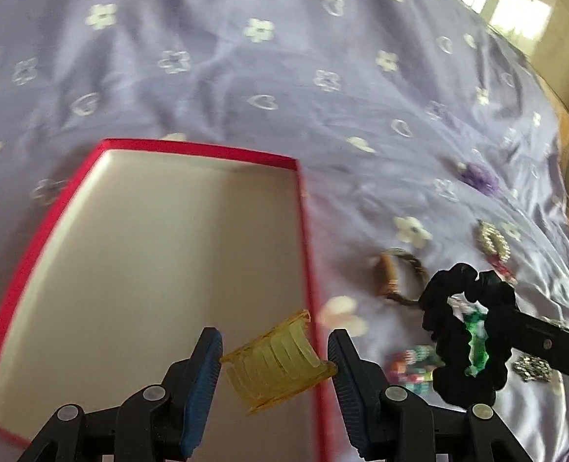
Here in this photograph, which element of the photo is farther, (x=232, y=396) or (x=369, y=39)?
(x=369, y=39)

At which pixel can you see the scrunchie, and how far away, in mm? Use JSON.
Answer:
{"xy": [450, 330], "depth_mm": 138}

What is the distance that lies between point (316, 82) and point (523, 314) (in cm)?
44.4

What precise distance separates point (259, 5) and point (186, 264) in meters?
0.412

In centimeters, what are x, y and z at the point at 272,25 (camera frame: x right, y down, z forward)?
(-1.5, -32.9, 40.0)

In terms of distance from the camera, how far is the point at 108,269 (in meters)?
0.201

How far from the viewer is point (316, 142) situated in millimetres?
368

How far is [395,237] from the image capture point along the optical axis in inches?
11.73

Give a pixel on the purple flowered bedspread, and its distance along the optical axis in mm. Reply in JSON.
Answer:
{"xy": [239, 60], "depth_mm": 405}

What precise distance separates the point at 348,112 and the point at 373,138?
0.064 meters

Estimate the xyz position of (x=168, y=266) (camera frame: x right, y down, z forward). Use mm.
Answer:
(-88, 26, 217)

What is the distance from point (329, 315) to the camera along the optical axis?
0.717 ft

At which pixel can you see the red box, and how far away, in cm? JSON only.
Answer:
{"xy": [195, 149], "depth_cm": 29.5}

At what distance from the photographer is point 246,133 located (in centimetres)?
35.3

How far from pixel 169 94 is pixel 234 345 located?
1.084 ft

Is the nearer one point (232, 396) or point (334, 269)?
point (232, 396)

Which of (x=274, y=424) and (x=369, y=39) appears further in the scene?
(x=369, y=39)

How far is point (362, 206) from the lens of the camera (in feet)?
1.046

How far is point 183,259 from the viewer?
225mm

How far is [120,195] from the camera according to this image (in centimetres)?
25.5
